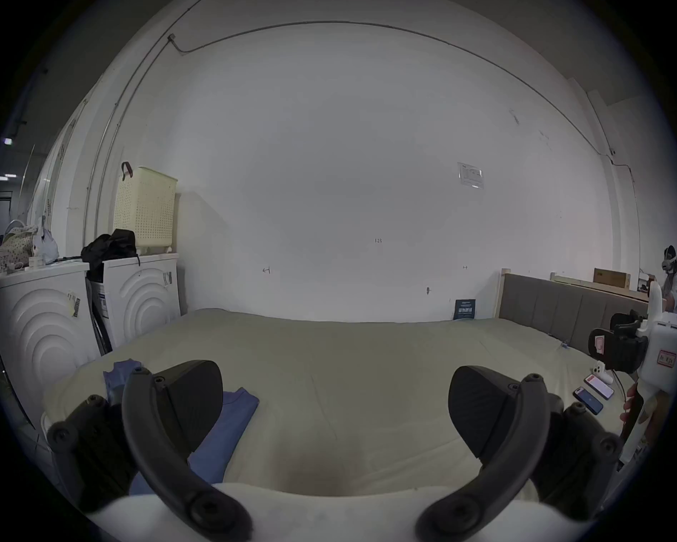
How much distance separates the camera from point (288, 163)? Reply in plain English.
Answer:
Close to 107 cm.
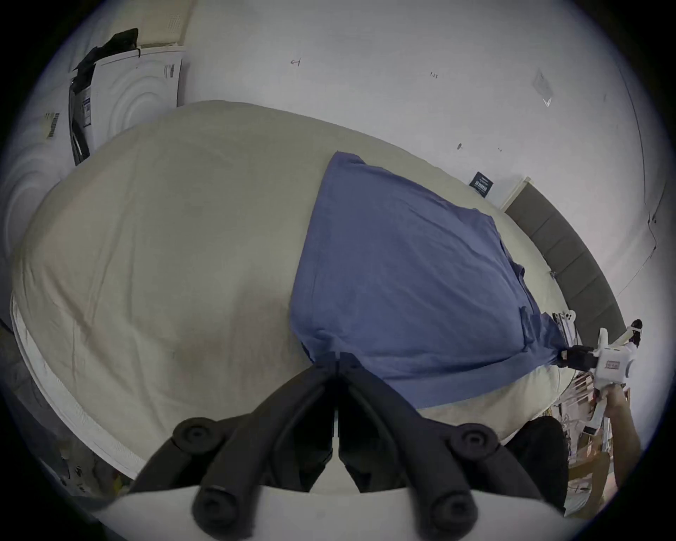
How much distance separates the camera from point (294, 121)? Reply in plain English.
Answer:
Close to 62 cm.
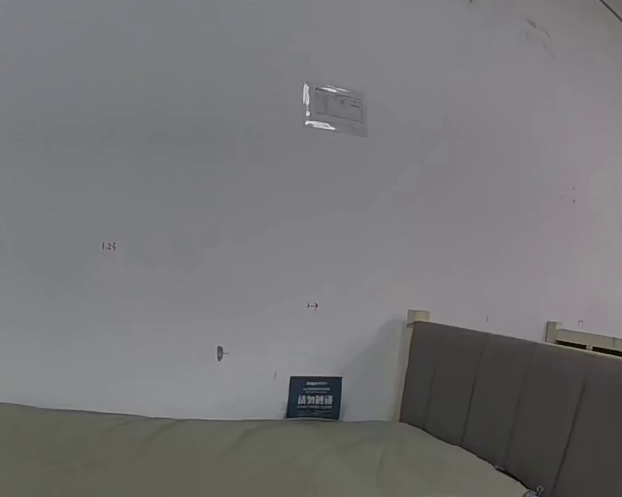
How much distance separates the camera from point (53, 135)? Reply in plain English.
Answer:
Close to 97 cm.
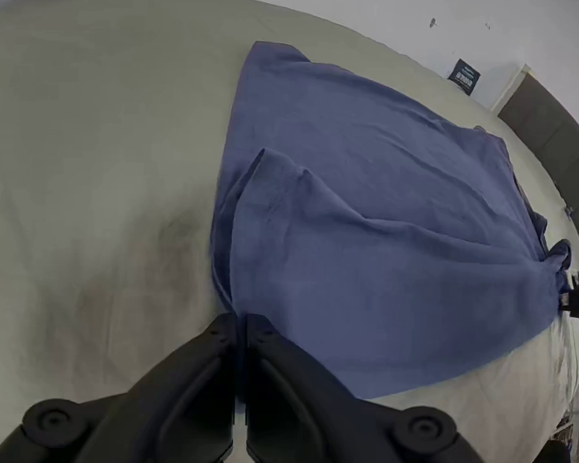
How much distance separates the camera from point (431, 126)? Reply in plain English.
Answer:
Close to 34 cm.
